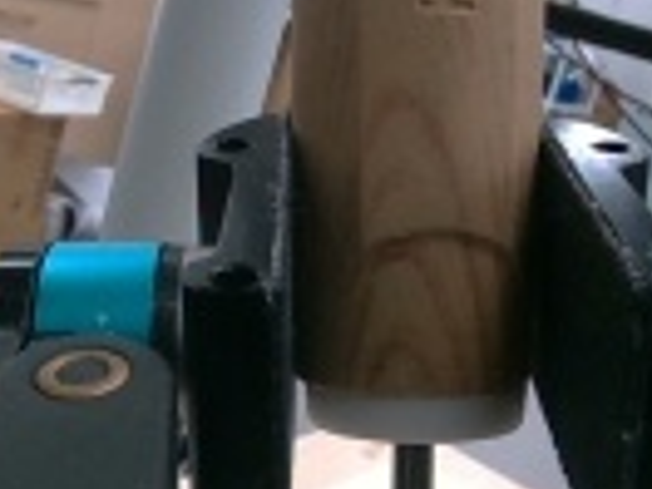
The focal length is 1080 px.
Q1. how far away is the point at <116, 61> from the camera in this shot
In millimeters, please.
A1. 3313 mm.

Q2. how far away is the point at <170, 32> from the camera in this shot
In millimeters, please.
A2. 156 mm.

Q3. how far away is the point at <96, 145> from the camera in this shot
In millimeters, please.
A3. 3094 mm.

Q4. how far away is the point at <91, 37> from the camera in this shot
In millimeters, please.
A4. 3216 mm.

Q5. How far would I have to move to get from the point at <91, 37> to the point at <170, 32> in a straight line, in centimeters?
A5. 319.4 cm.

